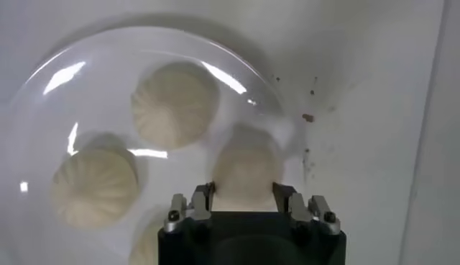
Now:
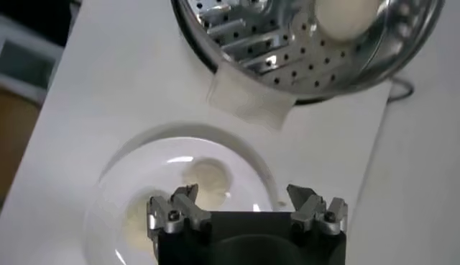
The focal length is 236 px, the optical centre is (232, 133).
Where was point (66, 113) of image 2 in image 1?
out of view
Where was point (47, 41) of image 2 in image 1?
out of view
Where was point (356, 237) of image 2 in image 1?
[407, 161]
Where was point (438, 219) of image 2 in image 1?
out of view
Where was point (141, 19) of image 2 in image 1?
out of view
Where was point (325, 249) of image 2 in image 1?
on the gripper
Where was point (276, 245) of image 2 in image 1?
on the gripper
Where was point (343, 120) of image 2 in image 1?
out of view
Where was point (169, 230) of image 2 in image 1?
on the gripper
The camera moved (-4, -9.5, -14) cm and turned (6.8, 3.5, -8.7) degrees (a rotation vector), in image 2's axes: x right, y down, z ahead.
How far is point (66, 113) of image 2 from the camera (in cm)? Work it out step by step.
Same point in image 1: out of view, so can't triangulate
Estimated depth ≈ 37.8 cm
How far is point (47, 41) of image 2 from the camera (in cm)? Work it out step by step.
Same point in image 1: out of view, so can't triangulate
Estimated depth ≈ 77.2 cm
